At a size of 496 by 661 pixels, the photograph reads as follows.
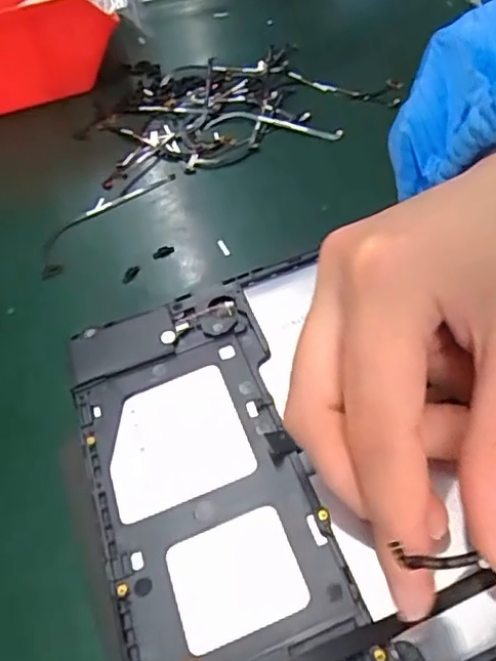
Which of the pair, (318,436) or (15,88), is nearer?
(318,436)

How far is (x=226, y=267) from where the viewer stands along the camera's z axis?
282mm

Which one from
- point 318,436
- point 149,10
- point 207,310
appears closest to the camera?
point 318,436

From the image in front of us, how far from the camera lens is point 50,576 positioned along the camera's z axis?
209 mm

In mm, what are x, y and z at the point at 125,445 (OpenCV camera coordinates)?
(-39, 36, 204)

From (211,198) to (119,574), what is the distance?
190mm

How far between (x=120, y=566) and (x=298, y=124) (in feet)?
0.812

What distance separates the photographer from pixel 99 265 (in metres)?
0.293

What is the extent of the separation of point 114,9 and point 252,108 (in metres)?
0.104

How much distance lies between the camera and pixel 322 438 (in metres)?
0.166

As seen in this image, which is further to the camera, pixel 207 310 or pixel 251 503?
pixel 207 310

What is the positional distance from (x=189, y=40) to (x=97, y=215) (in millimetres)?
207

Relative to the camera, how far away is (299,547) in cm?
17.8

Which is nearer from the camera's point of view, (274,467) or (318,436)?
(318,436)

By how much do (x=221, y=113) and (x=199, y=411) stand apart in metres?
0.213

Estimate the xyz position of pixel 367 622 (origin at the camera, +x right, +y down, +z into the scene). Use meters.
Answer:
(0.029, 0.071, 0.163)

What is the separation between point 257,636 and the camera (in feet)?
0.542

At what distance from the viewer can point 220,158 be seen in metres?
0.331

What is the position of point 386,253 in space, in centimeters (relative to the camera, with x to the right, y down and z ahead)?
(3.4, -1.9, 15.2)

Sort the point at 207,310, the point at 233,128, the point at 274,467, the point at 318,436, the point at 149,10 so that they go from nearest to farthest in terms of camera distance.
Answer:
the point at 318,436 < the point at 274,467 < the point at 207,310 < the point at 233,128 < the point at 149,10

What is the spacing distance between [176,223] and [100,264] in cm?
4.2

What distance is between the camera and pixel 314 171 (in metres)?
0.313

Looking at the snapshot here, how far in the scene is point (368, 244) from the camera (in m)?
0.155
